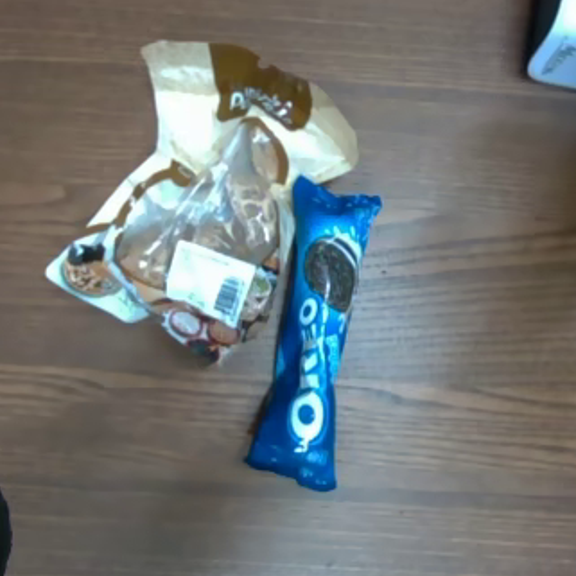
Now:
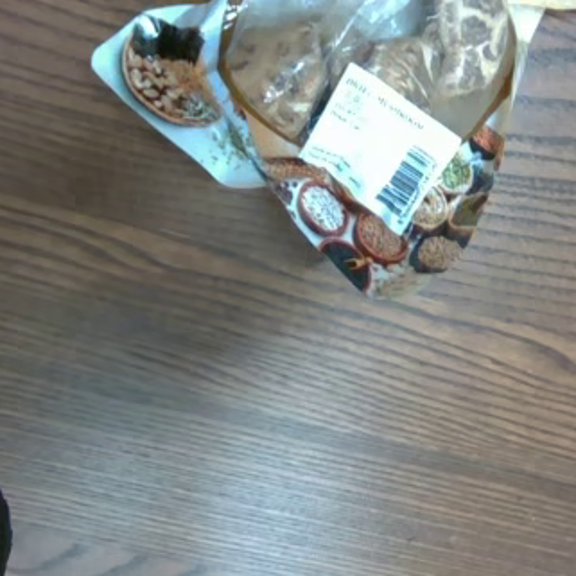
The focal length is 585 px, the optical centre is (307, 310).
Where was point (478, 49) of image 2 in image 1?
[257, 218]
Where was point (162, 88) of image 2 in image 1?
[87, 279]
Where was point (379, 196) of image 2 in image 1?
[215, 307]
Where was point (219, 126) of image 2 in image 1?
[122, 292]
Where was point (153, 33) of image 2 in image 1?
[79, 252]
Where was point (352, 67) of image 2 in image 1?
[180, 242]
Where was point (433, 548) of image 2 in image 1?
[348, 569]
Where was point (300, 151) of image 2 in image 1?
[166, 293]
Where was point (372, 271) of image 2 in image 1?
[220, 351]
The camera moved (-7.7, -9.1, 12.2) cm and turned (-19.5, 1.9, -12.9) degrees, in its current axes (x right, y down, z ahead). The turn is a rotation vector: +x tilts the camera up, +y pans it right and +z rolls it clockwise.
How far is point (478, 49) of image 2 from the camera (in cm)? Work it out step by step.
In image 1: (257, 218)
Lens distortion: small
Corrected for the turn = (257, 218) rotated by (19.5, -1.9, 12.9) degrees = (279, -19)
Parallax in x = 279 − 478 = -199 px
Pixels from centre = 279 − 307 = -28 px
Depth = (focal length × move right − pixels from centre × move ahead) ÷ parallax = (585 × (-7.7) − (-28) × 12.2) ÷ (-199) = (-4504.5 − (-341.6)) ÷ (-199) = -4162.9 ÷ (-199) = 20.9 cm
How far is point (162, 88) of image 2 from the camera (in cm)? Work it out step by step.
In image 1: (87, 279)
Lens distortion: small
Corrected for the turn = (87, 279) rotated by (19.5, -1.9, 12.9) degrees = (80, 8)
Parallax in x = 80 − 162 = -82 px
Pixels from centre = 80 − 307 = -227 px
Depth = (focal length × move right − pixels from centre × move ahead) ÷ parallax = (585 × (-7.7) − (-227) × 12.2) ÷ (-82) = (-4504.5 − (-2769.4)) ÷ (-82) = -1735.1 ÷ (-82) = 21.2 cm
